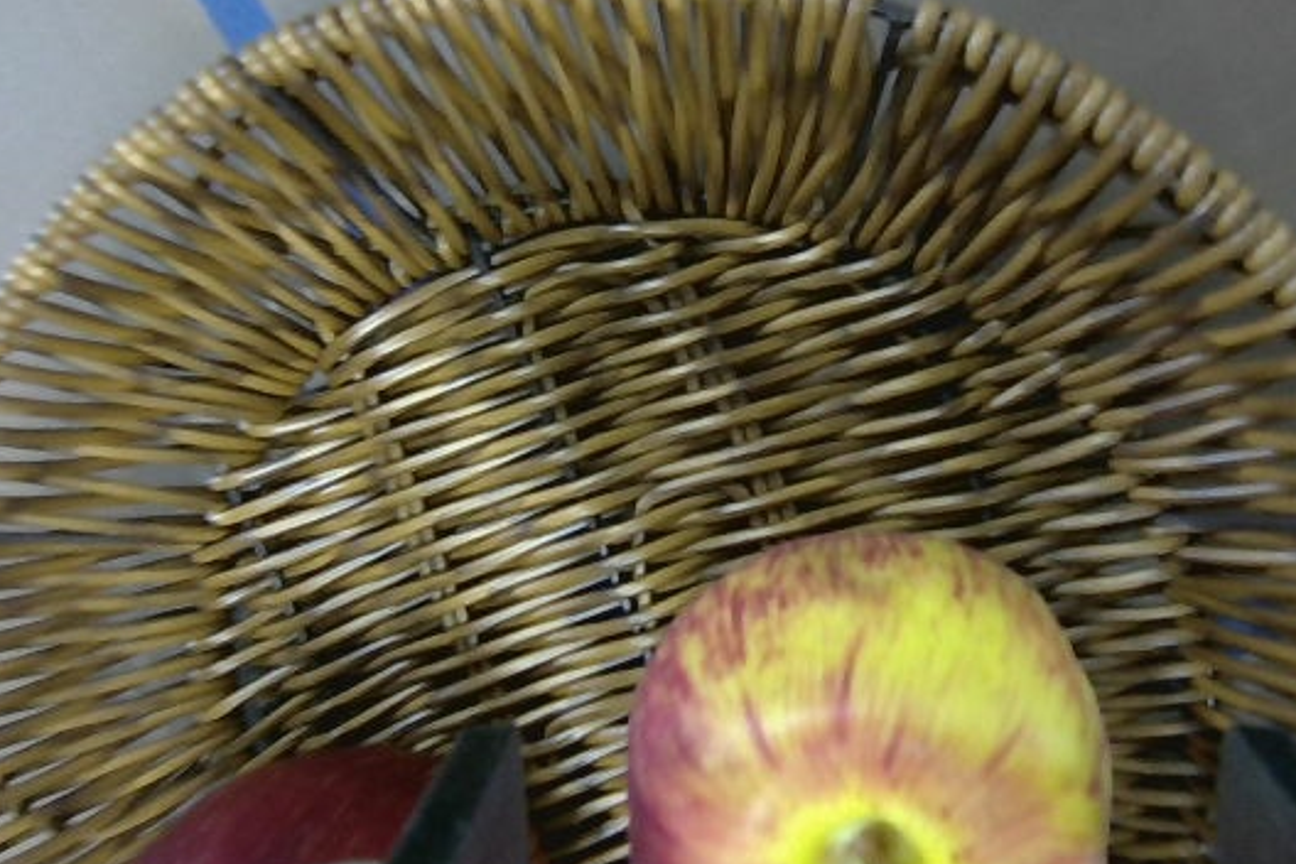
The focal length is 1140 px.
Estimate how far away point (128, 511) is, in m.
0.205
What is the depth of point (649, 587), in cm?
20.3
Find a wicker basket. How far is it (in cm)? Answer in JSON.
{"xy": [546, 285], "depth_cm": 19.5}
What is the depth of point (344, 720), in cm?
21.7
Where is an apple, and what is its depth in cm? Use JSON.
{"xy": [875, 776], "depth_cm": 13.5}
